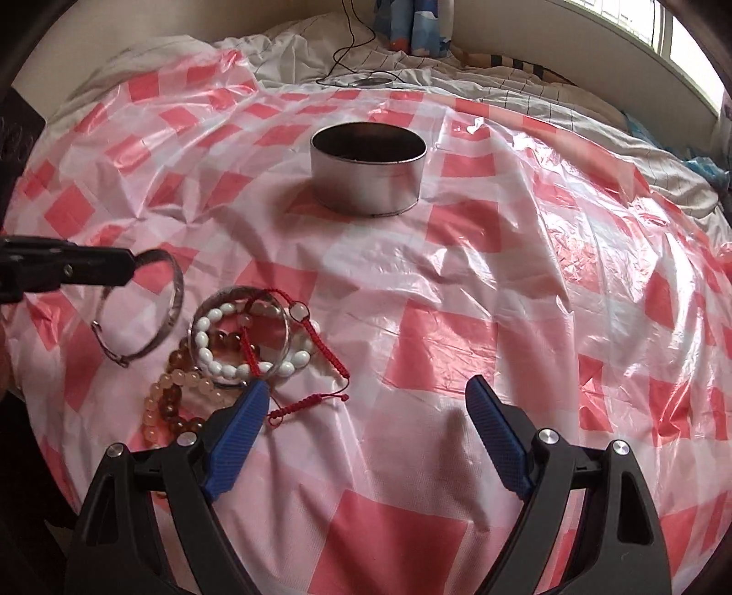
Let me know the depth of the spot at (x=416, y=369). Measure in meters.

0.135 m

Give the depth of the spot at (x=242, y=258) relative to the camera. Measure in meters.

0.187 m

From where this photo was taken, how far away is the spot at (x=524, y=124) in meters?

0.318 m

